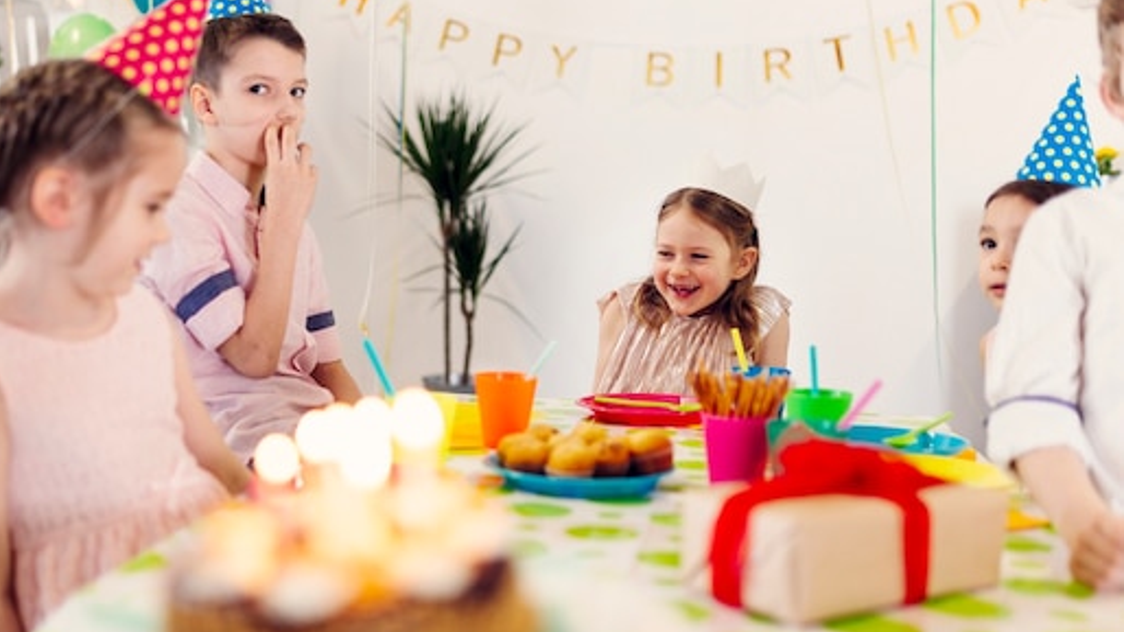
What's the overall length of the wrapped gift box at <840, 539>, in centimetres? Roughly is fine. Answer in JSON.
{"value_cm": 25}

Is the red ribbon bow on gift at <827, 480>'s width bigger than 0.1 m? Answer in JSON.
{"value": true}

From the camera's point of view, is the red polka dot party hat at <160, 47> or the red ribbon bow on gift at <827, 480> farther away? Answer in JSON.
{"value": "red polka dot party hat"}

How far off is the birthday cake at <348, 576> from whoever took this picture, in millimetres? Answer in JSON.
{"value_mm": 1115}

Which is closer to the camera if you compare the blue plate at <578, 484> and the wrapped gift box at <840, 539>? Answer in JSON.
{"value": "wrapped gift box"}

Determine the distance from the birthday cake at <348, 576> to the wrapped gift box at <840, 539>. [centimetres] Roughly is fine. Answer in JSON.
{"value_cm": 47}

